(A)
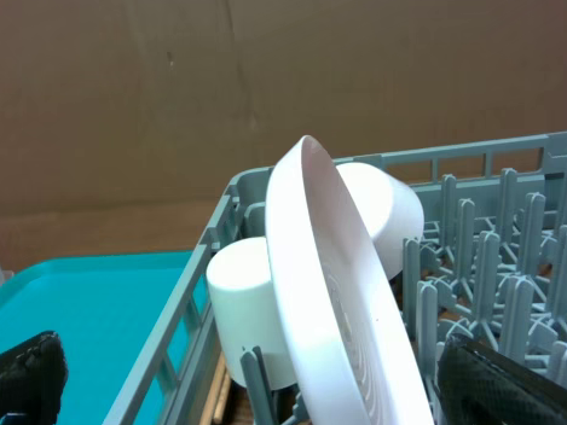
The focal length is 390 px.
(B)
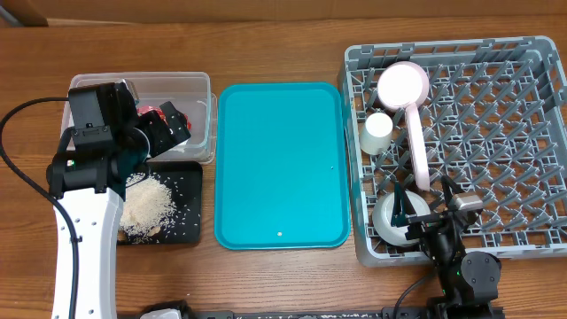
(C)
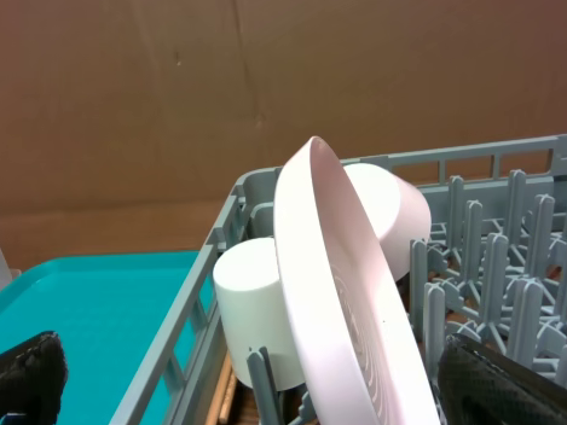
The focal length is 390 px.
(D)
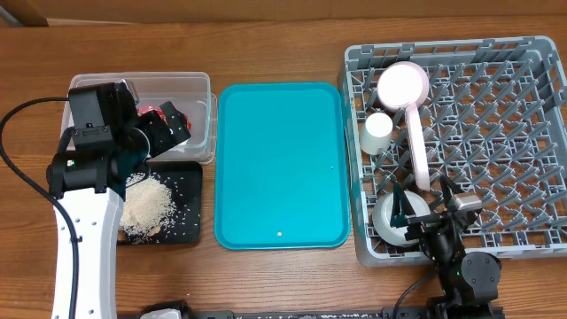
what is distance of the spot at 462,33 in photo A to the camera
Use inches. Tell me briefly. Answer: 20.3 in from the camera.
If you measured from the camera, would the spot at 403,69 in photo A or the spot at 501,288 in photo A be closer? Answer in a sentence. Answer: The spot at 501,288 in photo A is closer to the camera.
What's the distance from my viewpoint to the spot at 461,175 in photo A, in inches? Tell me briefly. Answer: Roughly 23.6 in from the viewpoint.
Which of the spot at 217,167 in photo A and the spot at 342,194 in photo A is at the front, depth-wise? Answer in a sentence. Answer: The closer one is the spot at 342,194 in photo A.
